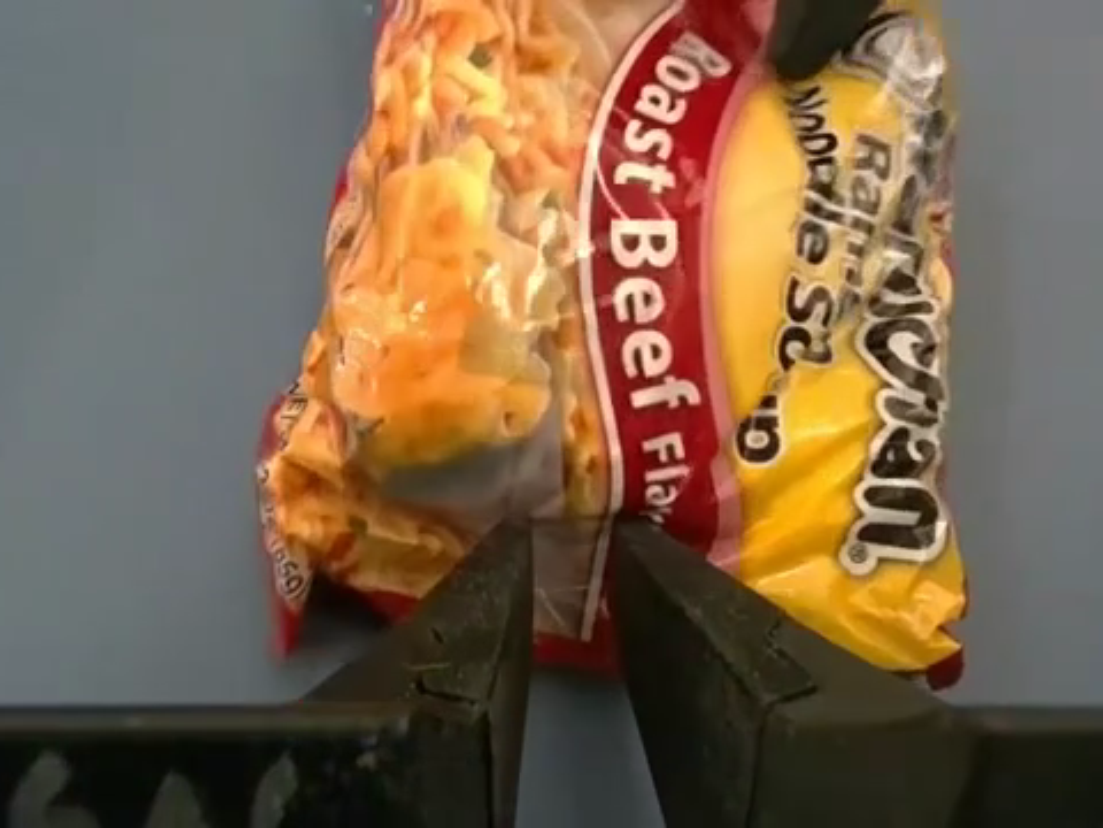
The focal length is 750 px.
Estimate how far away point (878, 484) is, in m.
0.109
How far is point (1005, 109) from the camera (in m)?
0.199
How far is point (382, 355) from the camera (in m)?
0.100
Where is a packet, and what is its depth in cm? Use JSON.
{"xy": [630, 336], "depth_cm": 10.5}
